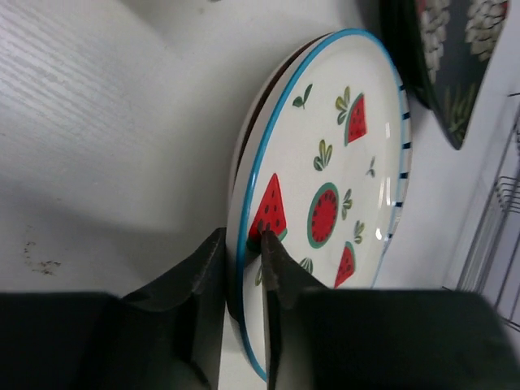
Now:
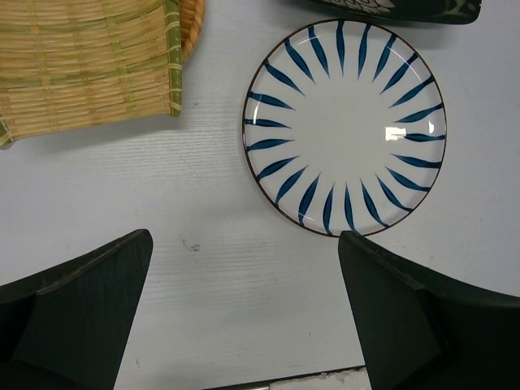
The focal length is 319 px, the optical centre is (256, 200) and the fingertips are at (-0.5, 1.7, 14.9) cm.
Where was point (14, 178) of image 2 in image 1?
out of view
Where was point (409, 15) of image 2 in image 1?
[435, 104]
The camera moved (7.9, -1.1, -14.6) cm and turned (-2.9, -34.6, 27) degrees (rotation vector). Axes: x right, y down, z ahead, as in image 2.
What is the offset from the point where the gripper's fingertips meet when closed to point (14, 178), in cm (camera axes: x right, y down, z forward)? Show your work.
Same point in image 1: out of view, so can't triangulate
Estimated depth ~ 26.1 cm
Right of the camera ~ -20.2 cm
Down from the camera ~ -1.8 cm
Offset = (right, down, depth) - fingertips = (-20.2, -1.8, 26.1) - (-0.5, 1.7, 14.9) = (-19.7, -3.5, 11.2) cm
Between the fingers? no
